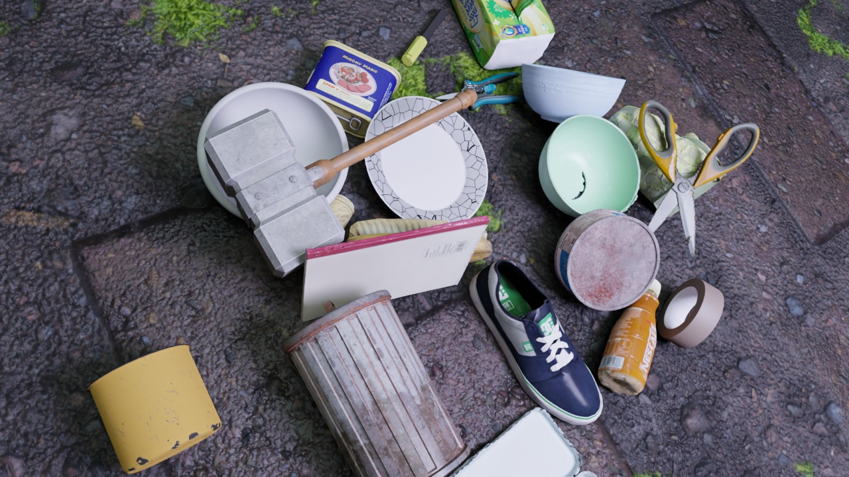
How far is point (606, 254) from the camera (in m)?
0.789
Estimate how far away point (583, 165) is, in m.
0.830
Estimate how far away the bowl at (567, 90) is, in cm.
89.9
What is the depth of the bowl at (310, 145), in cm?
75.0
